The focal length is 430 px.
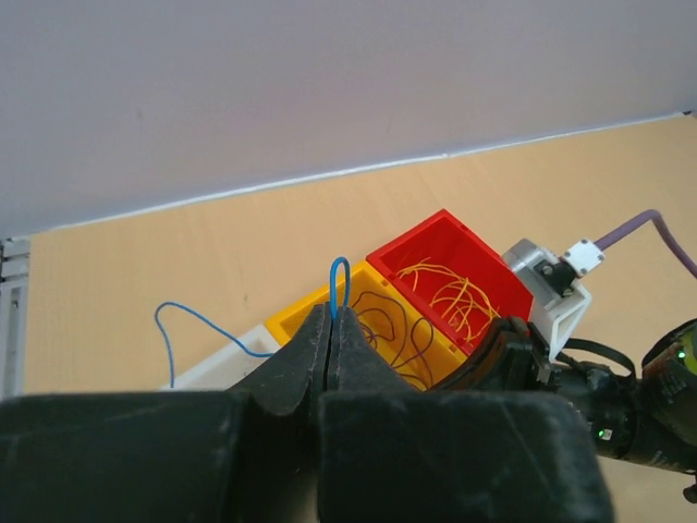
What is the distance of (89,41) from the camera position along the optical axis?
0.38 meters

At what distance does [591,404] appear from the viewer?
0.26 meters

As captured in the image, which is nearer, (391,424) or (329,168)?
(391,424)

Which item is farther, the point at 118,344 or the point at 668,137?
the point at 668,137

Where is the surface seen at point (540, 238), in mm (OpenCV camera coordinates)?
(258, -40, 579)

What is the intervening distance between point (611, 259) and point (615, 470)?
27.9 centimetres

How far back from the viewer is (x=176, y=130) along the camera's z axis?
1.557ft

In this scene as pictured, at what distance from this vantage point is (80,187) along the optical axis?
488 millimetres

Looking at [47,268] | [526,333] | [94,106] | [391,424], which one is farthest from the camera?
[47,268]

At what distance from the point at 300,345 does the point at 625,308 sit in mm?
549

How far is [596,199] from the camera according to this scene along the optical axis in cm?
63.7

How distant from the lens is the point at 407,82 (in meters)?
0.54

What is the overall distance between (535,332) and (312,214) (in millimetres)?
349

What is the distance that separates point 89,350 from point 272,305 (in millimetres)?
186

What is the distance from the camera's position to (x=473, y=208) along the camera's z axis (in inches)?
23.56

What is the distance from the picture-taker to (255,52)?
43.7 cm

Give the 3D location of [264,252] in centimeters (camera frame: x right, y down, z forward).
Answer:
(-10.6, -1.9, 51.6)

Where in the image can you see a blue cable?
(333, 286)
